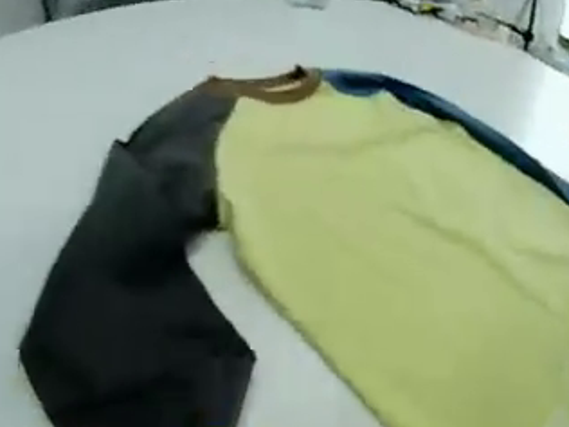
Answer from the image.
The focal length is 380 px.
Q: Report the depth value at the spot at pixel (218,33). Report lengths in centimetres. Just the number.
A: 63.6
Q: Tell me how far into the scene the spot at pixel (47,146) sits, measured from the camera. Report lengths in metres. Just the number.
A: 0.300
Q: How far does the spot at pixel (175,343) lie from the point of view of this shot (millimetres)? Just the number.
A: 173
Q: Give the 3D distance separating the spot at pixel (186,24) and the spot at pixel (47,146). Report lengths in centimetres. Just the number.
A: 50.7
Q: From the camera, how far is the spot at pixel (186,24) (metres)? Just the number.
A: 0.691
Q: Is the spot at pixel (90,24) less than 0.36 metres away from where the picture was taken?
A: no
